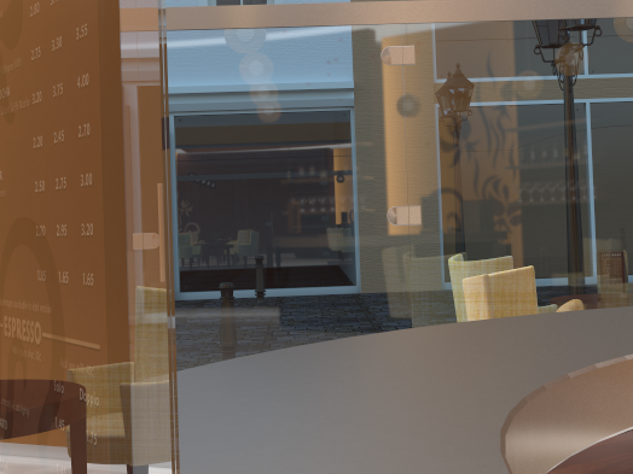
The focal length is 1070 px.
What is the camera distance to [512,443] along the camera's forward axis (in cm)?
105

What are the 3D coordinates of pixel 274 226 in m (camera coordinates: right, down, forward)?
(-0.26, -0.07, 6.63)

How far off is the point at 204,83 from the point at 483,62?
1744 millimetres

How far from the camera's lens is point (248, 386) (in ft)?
4.29

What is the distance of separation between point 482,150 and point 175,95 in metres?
1.93

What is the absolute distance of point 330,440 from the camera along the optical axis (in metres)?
0.97

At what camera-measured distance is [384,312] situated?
6646 mm

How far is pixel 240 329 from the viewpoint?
6640 millimetres

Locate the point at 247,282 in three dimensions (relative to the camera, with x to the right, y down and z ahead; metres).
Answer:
(-0.43, 0.28, 6.63)

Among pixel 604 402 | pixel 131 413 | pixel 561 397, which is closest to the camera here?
pixel 131 413

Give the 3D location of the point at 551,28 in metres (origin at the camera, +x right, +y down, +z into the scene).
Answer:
(1.48, -1.31, 6.63)

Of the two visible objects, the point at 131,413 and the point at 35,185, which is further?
the point at 35,185

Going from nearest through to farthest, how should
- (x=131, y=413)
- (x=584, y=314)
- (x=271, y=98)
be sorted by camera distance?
(x=131, y=413) < (x=584, y=314) < (x=271, y=98)

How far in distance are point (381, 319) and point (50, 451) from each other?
6.32m

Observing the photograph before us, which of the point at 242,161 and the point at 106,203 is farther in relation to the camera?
the point at 242,161

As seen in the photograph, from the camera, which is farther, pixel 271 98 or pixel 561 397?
pixel 271 98

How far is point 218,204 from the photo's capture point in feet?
21.7

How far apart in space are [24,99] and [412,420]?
0.73m

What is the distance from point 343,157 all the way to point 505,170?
101 cm

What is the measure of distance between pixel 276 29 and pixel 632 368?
5.41m

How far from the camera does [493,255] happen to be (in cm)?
665

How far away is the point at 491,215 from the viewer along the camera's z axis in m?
6.64

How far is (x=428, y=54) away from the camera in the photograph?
662 centimetres
